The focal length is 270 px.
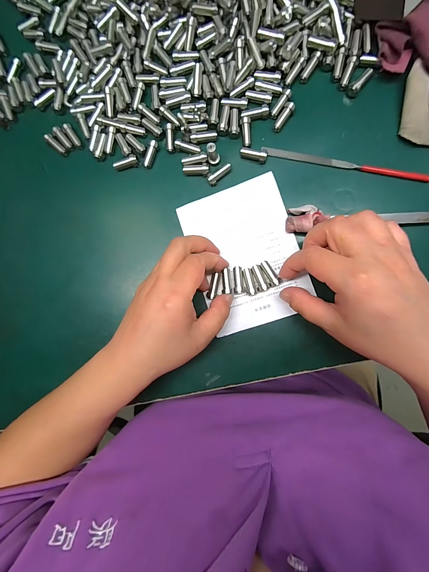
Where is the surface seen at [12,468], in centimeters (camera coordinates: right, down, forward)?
(-18.0, 16.2, 23.6)

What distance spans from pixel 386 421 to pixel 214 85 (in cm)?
34.7

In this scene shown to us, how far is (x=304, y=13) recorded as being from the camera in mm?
248

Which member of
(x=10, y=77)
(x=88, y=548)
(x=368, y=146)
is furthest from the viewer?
(x=10, y=77)

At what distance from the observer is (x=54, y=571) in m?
0.161

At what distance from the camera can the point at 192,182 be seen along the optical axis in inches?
10.87

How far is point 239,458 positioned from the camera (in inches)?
8.19

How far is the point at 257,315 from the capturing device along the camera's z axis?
0.262 metres

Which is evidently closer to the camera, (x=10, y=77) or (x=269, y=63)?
(x=269, y=63)

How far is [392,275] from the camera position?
177 mm

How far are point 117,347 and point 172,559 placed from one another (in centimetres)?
14.3

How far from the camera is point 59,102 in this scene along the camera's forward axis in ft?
0.936

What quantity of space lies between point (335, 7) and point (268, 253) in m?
0.229

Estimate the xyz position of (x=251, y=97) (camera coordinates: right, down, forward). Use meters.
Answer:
(0.036, -0.185, 0.260)

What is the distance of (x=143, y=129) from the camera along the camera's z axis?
27.6 cm

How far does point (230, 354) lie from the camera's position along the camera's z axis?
10.49 inches

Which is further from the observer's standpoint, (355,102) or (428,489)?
(355,102)

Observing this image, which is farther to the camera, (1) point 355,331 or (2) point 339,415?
(2) point 339,415

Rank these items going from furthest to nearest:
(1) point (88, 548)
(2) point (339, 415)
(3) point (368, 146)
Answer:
(3) point (368, 146) > (2) point (339, 415) > (1) point (88, 548)

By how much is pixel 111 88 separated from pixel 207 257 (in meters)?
0.210

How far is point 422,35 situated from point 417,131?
2.79 inches

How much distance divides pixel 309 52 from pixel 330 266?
219 millimetres

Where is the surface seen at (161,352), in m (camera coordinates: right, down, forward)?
(-0.043, 0.053, 0.213)
